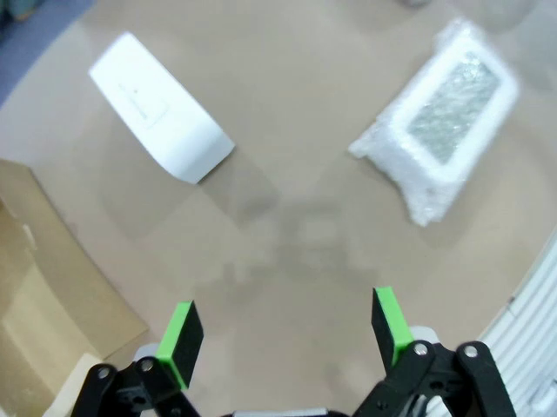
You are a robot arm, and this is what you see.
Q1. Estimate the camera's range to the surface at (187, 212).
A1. approx. 0.272 m

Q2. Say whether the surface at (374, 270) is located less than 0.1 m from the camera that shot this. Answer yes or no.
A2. no

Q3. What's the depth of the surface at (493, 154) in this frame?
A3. approx. 0.265 m

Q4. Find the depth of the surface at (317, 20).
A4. approx. 0.278 m

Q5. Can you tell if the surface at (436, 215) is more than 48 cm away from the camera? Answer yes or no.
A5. no

